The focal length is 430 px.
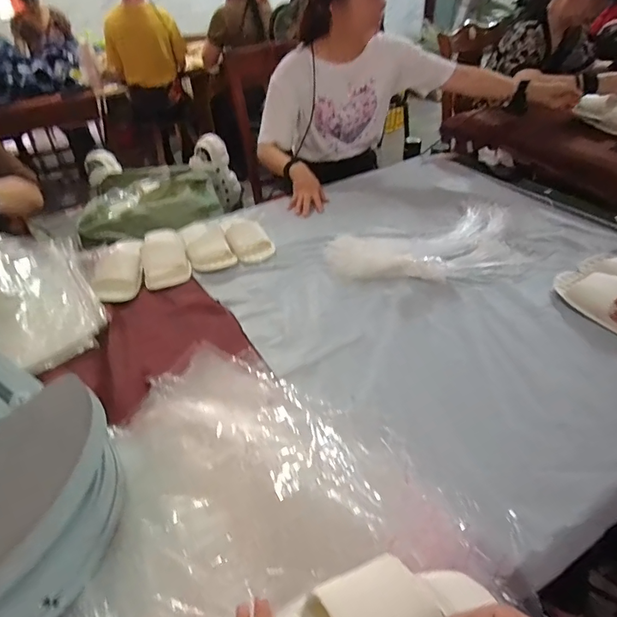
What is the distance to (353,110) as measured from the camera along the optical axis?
1.185 m

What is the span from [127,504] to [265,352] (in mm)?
305

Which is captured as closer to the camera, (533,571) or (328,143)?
(533,571)

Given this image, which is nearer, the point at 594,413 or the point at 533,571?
the point at 533,571

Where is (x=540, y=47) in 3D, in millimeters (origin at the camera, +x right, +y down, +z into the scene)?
(702, -790, 1288)

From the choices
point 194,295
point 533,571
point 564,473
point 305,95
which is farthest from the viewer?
point 305,95

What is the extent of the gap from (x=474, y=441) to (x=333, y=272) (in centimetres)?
41.9

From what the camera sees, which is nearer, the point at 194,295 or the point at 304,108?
the point at 194,295

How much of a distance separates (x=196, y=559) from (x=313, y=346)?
37.5 centimetres

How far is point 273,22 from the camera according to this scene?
1.809 metres

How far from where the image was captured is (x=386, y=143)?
8.282 feet

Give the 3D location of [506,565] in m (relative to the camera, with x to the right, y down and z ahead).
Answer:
(0.210, 0.274, 0.453)

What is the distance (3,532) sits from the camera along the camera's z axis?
40.6 cm

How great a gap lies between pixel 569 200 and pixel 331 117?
647 mm

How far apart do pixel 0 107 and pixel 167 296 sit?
1946mm

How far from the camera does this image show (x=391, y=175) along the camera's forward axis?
1174 millimetres

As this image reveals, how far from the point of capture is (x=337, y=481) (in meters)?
0.412

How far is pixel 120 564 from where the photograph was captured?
0.458m

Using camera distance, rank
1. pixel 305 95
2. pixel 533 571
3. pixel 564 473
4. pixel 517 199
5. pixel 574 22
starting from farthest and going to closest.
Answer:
pixel 574 22, pixel 305 95, pixel 517 199, pixel 564 473, pixel 533 571

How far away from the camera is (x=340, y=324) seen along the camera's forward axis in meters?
0.762

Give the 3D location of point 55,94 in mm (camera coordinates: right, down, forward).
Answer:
(-1259, -1068, 2124)

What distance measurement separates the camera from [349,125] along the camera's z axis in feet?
3.960

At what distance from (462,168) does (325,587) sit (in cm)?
113.2
